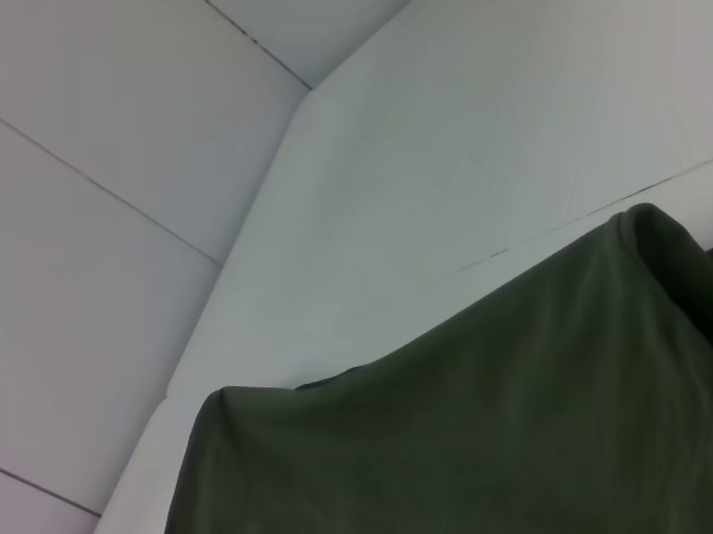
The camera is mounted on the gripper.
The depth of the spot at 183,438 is 827 mm.
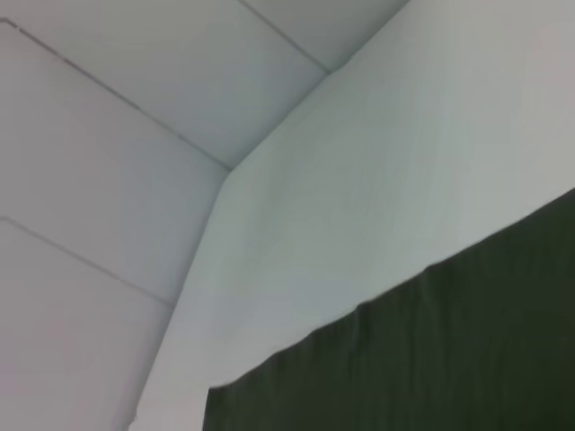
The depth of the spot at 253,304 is 746 mm.
